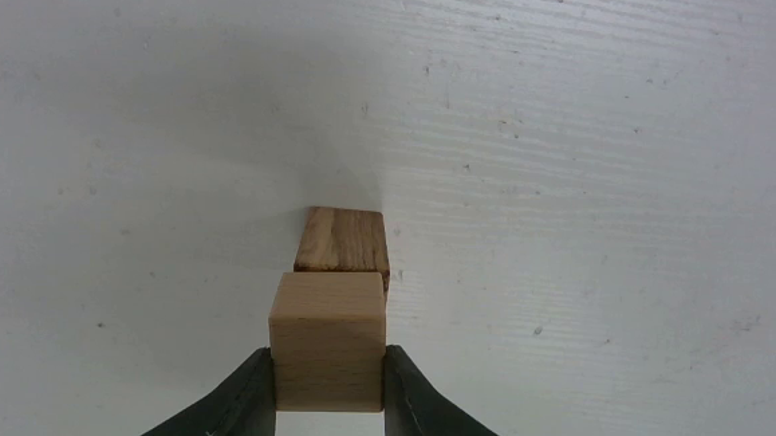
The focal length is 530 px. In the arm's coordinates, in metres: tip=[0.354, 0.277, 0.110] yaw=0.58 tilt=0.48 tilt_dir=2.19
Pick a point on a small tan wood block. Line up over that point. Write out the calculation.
Small tan wood block: pixel (327, 318)
Where the gripper would land: (331, 358)
Gap right in the image ≈ 0.001 m
Gap up in the image ≈ 0.017 m
Image right, in the arm's axes = (cos(yaw), sin(yaw)) = (cos(0.58), sin(0.58)) = (0.836, 0.548)
Image up, in the arm's axes = (-sin(yaw), cos(yaw)) = (-0.548, 0.836)
Move = gap right × image right + gap up × image up = 0.001 × (0.836, 0.548) + 0.017 × (-0.548, 0.836) = (-0.008, 0.015) m
New position = tip + move = (0.354, 0.277) + (-0.008, 0.015) = (0.346, 0.292) m
Distance to move = √((-0.008)² + 0.015²) = 0.017 m
Lined up already (within 0.02 m)? 0.017 < 0.02, so yes
